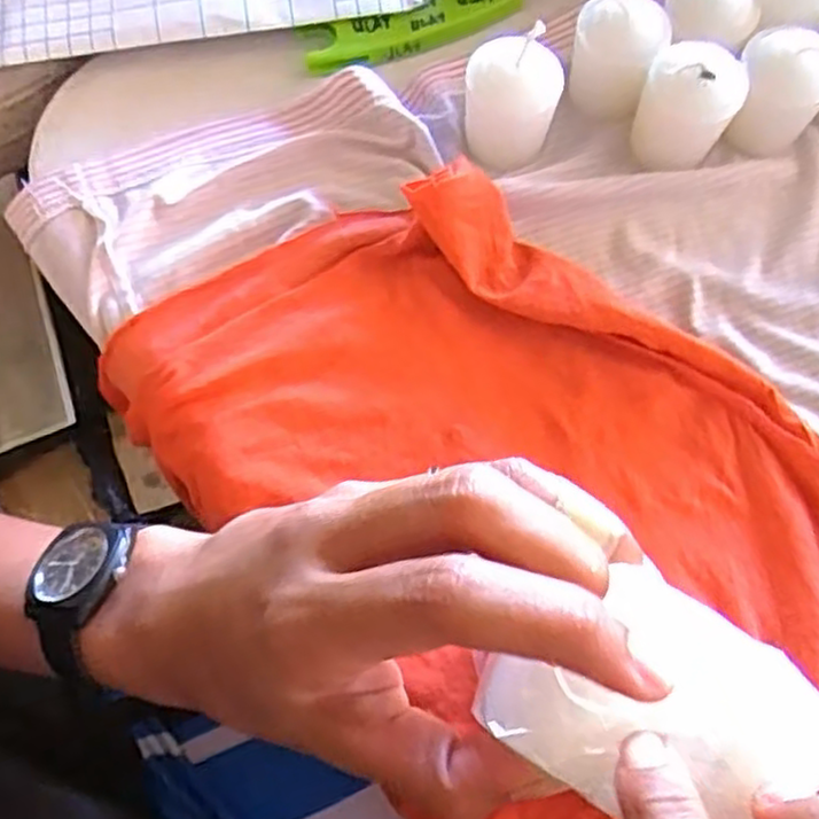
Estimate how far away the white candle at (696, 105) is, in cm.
33.6
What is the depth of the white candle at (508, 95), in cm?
33.3
